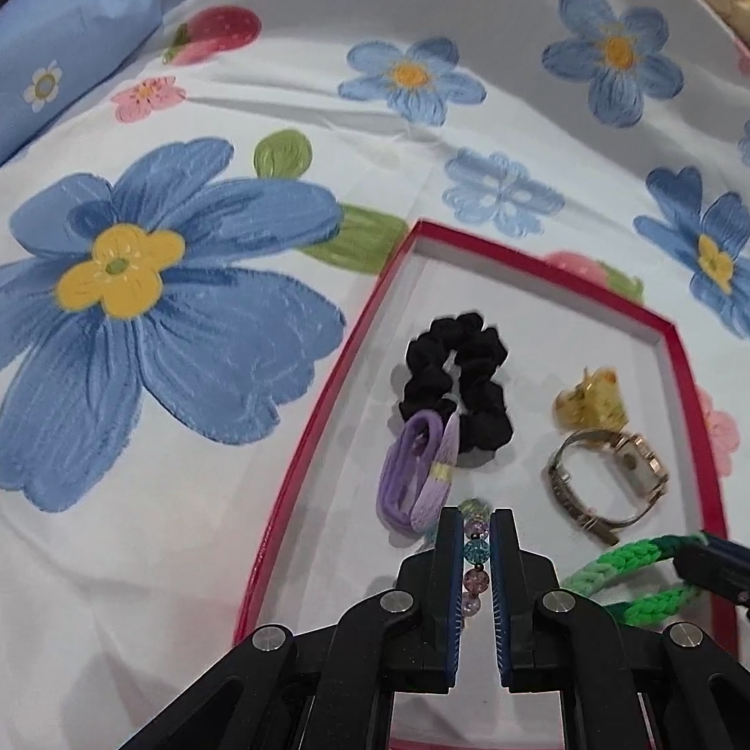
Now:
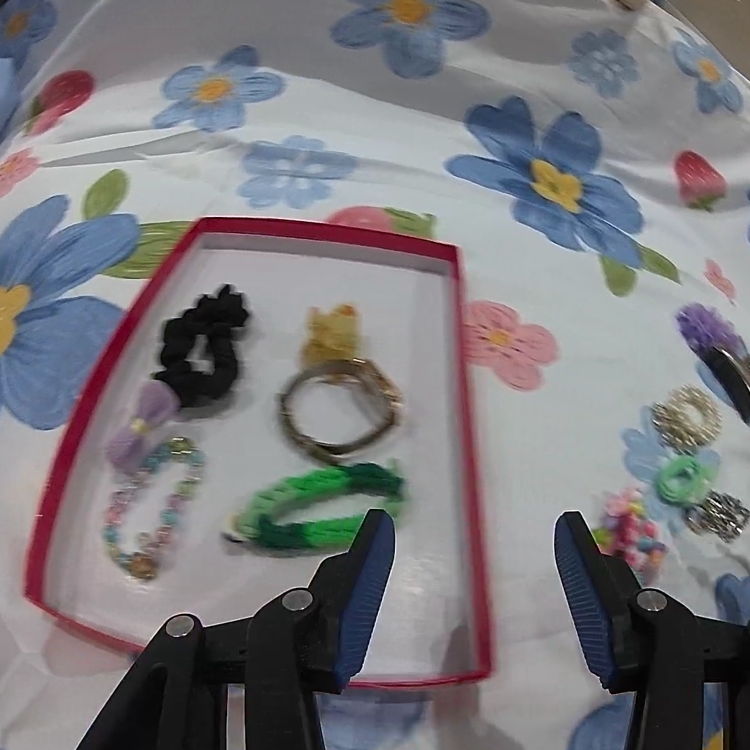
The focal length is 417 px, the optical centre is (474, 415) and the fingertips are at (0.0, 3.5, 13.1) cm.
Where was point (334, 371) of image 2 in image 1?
[595, 438]
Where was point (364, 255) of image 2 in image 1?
[591, 309]
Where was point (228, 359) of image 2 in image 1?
[499, 405]
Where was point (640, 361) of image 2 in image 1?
out of view
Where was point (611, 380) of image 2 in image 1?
out of view
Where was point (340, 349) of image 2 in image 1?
[609, 419]
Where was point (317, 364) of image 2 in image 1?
[588, 430]
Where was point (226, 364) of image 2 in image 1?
[498, 411]
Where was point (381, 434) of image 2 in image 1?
[645, 513]
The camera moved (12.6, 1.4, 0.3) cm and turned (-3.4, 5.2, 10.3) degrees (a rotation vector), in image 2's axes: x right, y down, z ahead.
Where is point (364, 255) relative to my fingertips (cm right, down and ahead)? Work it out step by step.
Match in image 1: (591, 309)
Lens distortion: too large to triangulate
Estimated depth ≈ 29.3 cm
Right of the camera ≈ -8.4 cm
Down from the camera ≈ -12.3 cm
Offset = (right, down, depth) - fingertips = (-8.4, -12.3, 29.3) - (0.0, 3.5, 13.1) = (-8.4, -15.8, 16.2) cm
Would closing now pinch that exact spot? no
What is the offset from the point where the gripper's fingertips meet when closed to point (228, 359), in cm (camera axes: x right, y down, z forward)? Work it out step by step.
Match in image 1: (499, 405)
Lens distortion: too large to triangulate
Estimated depth ≈ 19.7 cm
Right of the camera ≈ -13.3 cm
Down from the camera ≈ -3.1 cm
Offset = (right, down, depth) - fingertips = (-13.3, -3.1, 19.7) - (0.0, 3.5, 13.1) = (-13.3, -6.6, 6.6) cm
Would closing now pinch that exact spot? no
